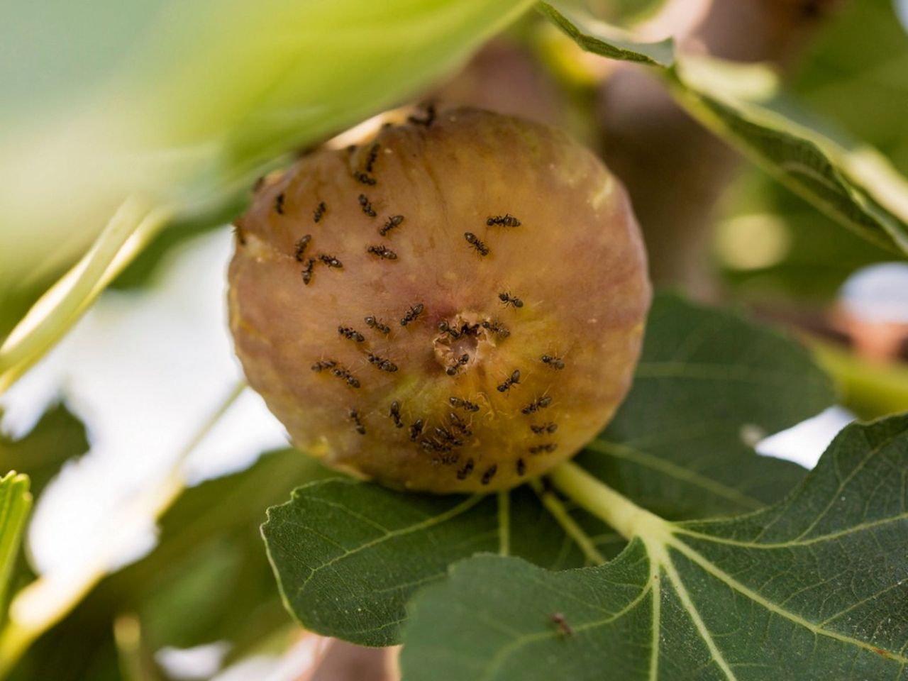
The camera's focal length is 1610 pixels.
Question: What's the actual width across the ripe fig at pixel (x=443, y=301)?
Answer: Around 4.5 cm across.

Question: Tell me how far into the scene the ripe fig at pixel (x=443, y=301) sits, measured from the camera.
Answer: I'd estimate 17.0 cm.

